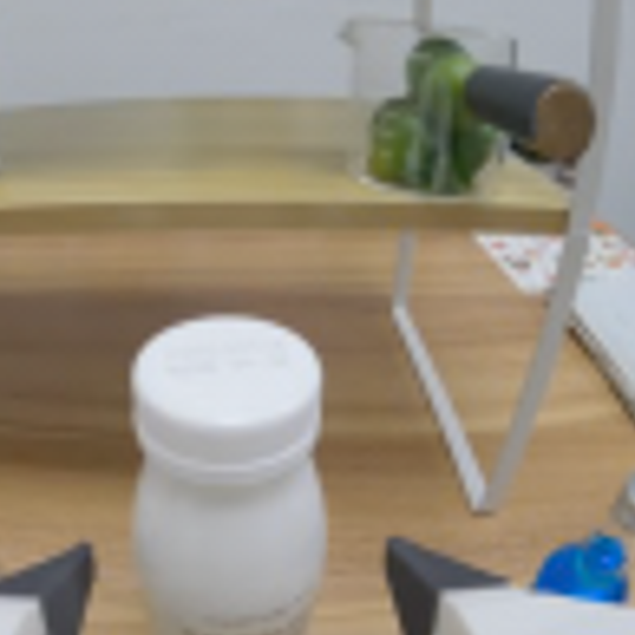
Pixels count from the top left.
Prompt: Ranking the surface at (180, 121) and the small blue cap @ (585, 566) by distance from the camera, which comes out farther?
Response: The surface at (180, 121)

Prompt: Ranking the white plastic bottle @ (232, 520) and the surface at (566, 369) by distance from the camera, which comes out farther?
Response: The surface at (566, 369)

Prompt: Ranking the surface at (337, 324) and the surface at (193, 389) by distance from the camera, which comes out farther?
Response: The surface at (337, 324)

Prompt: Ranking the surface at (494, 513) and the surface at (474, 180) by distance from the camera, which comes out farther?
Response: The surface at (494, 513)

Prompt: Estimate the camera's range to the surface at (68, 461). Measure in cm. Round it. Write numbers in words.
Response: Twenty-eight centimetres

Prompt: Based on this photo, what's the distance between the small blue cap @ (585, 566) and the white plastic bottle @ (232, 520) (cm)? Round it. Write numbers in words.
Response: Fourteen centimetres

